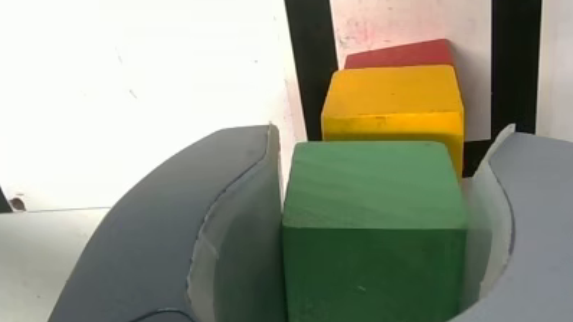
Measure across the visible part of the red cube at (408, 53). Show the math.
Real size: about 4.2 cm
Edges: (347, 55), (453, 52)
Size in the image = sqrt((453 - 347)^2 + (55 - 52)^2) = 106 px
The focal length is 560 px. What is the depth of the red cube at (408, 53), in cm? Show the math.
Depth = focal length * real size / size in the image = 560 * 4.2 / 106 = 22.2 cm
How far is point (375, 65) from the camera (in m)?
0.22
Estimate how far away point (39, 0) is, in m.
0.24
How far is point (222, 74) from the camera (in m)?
0.25
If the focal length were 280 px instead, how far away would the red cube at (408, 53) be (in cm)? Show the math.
Depth = focal length * real size / size in the image = 280 * 4.2 / 106 = 11.1 cm
